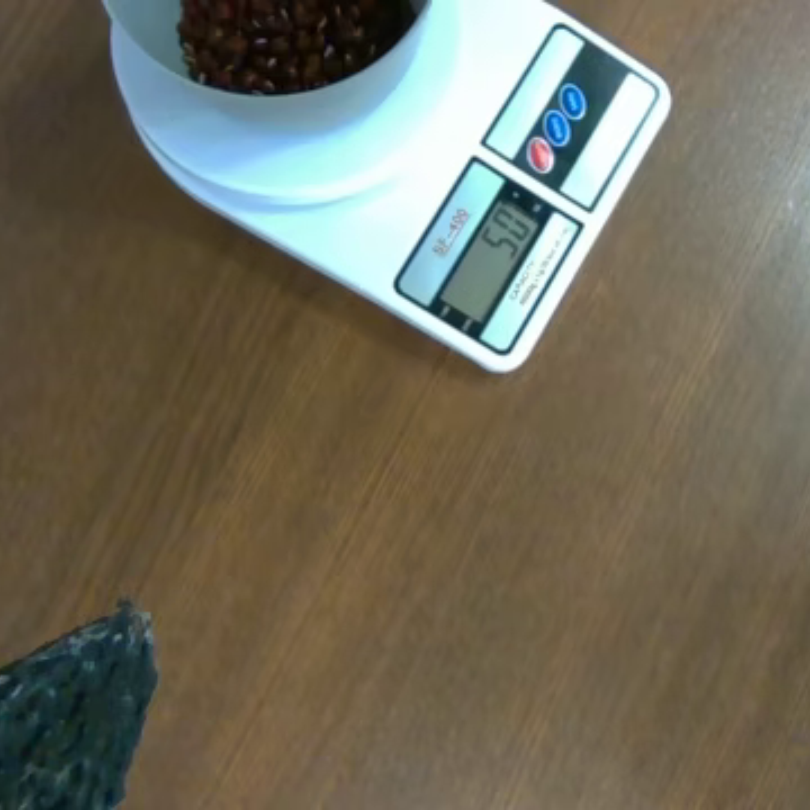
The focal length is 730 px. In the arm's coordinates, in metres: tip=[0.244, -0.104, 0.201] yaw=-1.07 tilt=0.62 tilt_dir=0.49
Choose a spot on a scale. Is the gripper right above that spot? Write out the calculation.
Scale: pixel (430, 176)
Going straight down, the gripper lands at: (496, 568)
Offset right in the picture ≈ -0.029 m
Offset up in the picture ≈ 0.161 m
Picture right, in the arm's axes = (cos(yaw), sin(yaw)) = (cos(-1.07), sin(-1.07)) = (0.480, -0.877)
Picture up, in the arm's axes = (-sin(yaw), cos(yaw)) = (0.877, 0.480)
Move = offset right × picture right + offset up × picture up = -0.029 × (0.480, -0.877) + 0.161 × (0.877, 0.480) = (0.127, 0.103) m
Target = tip + move = (0.244, -0.104) + (0.127, 0.103) = (0.371, -0.001) m
Length of the move = √(0.127² + 0.103²) = 0.164 m
Lined up (within 0.02 m)? 0.164 ≥ 0.02, so no
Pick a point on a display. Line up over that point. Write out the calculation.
Display: pixel (496, 250)
Going straight down, the gripper lands at: (496, 568)
Offset right in the picture ≈ -0.001 m
Offset up in the picture ≈ 0.131 m
Picture right, in the arm's axes = (cos(yaw), sin(yaw)) = (cos(-1.07), sin(-1.07)) = (0.480, -0.877)
Picture up, in the arm's axes = (-sin(yaw), cos(yaw)) = (0.877, 0.480)
Move = offset right × picture right + offset up × picture up = -0.001 × (0.480, -0.877) + 0.131 × (0.877, 0.480) = (0.114, 0.064) m
Target = tip + move = (0.244, -0.104) + (0.114, 0.064) = (0.358, -0.040) m
Length of the move = √(0.114² + 0.064²) = 0.131 m
Already lined up (within 0.02 m)? 0.131 ≥ 0.02, so no
